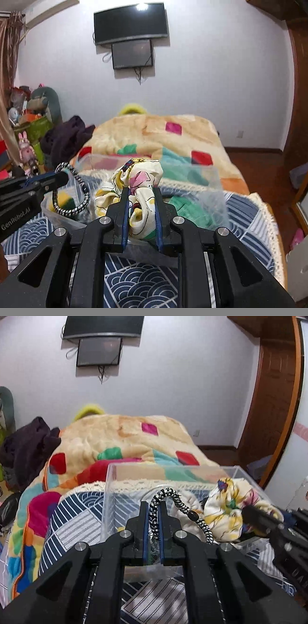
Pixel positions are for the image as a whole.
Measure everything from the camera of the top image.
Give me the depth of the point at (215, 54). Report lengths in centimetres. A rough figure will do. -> 114 centimetres
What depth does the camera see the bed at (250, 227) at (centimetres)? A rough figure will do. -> 18 centimetres
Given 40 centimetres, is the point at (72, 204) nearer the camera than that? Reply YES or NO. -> YES
